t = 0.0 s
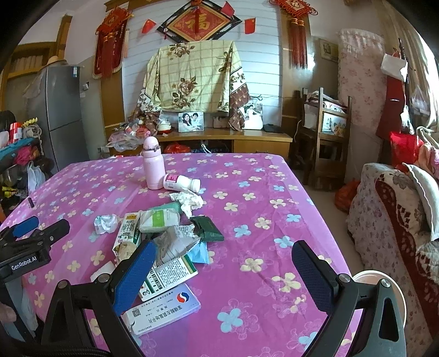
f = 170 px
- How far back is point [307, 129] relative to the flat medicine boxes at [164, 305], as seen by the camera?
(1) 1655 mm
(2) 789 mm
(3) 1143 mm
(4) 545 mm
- (3) 1143 mm
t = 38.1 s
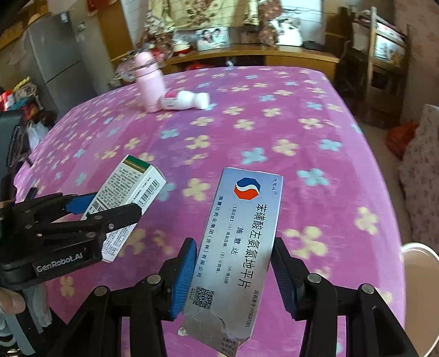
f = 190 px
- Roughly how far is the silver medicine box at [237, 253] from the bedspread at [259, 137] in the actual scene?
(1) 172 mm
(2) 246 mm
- (2) 246 mm
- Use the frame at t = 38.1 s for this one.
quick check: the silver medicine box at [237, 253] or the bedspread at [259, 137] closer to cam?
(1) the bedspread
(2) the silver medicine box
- (2) the silver medicine box
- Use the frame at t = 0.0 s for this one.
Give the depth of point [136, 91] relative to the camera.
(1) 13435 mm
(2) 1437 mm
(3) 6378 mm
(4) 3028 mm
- (2) 1437 mm
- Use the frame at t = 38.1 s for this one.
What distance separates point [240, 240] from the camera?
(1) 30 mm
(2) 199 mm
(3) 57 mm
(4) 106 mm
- (4) 106 mm
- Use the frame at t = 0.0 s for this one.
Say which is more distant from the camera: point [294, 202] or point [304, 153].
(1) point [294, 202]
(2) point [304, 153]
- (2) point [304, 153]
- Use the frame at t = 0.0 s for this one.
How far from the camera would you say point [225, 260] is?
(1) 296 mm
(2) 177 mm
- (1) 296 mm
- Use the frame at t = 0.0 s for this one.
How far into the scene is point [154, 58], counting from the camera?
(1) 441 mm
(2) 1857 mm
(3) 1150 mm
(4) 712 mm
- (3) 1150 mm
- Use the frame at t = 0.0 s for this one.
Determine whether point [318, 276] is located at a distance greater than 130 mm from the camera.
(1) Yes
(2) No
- (2) No
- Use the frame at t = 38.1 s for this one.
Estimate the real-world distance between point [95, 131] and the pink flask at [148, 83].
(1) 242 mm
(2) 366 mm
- (1) 242 mm
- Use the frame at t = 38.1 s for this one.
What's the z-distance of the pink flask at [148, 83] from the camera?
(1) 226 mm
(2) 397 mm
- (2) 397 mm
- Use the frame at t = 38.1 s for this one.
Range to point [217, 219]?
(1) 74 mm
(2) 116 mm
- (2) 116 mm
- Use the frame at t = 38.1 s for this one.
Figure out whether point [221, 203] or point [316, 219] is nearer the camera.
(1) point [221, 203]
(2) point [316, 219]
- (1) point [221, 203]
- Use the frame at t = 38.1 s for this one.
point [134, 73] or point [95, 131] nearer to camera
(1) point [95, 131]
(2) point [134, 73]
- (2) point [134, 73]
